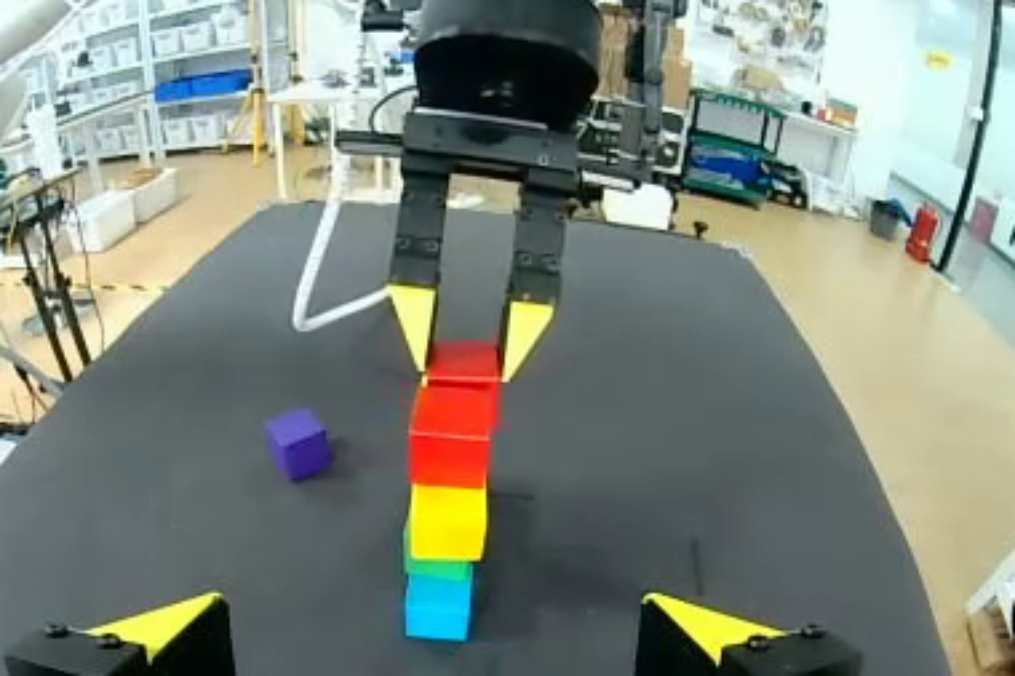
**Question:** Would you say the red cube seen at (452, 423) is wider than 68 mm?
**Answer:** no

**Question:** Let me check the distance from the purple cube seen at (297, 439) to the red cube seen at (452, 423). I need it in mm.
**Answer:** approximately 151 mm

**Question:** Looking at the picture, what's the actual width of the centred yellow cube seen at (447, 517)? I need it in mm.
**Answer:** approximately 30 mm

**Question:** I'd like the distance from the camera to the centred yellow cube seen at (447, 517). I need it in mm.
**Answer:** approximately 226 mm

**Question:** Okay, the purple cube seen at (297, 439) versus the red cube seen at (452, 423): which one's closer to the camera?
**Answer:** the red cube

